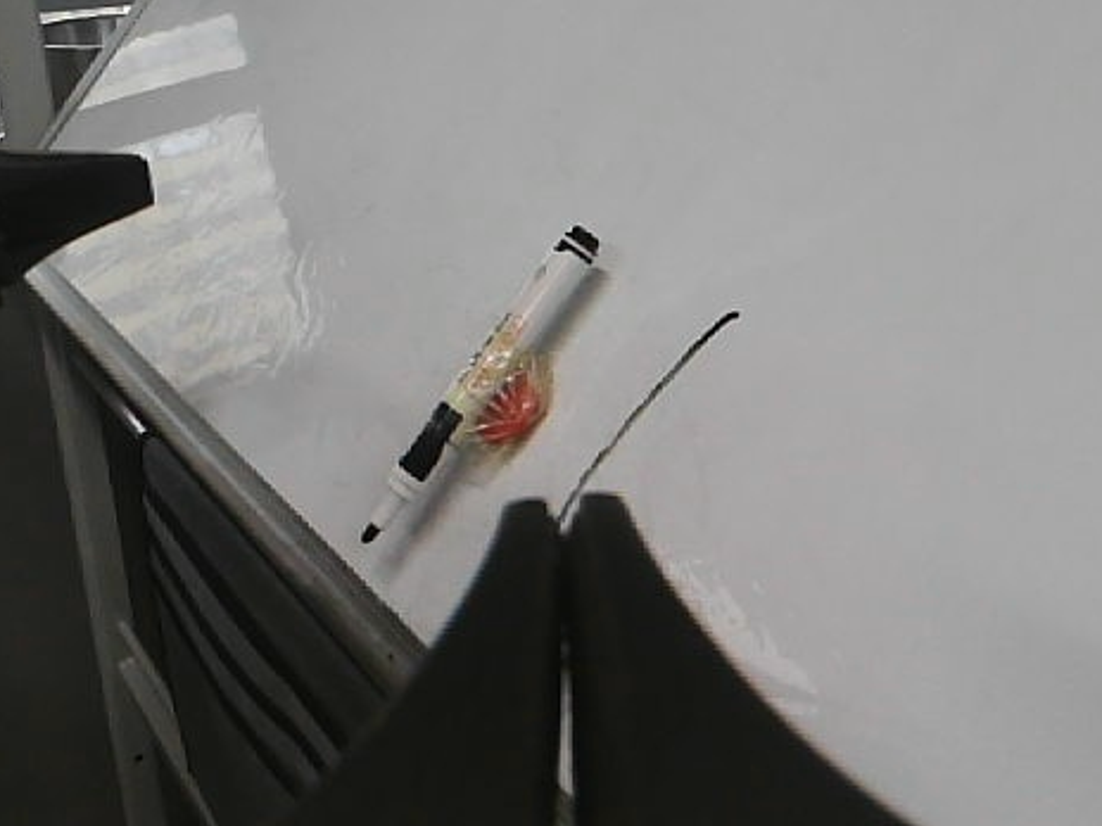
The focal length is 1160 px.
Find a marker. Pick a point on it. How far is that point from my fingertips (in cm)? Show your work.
Where the fingertips would meet: at (576, 585), depth: about 11.7 cm
Marker: at (547, 293), depth: about 42.7 cm
Forward = object depth - fingertip depth = 42.7 - 11.7 = 31.0 cm
Right of the fingertips: about -0.9 cm
Down from the fingertips: about -2.3 cm
Total distance = sqrt(forward^2 + right^2 + down^2) = sqrt(31.0^2 + (-0.9)^2 + (-2.3)^2) = 31.1 cm
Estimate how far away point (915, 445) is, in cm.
34.0
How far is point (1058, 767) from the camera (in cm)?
27.9
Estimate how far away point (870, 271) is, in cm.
37.0
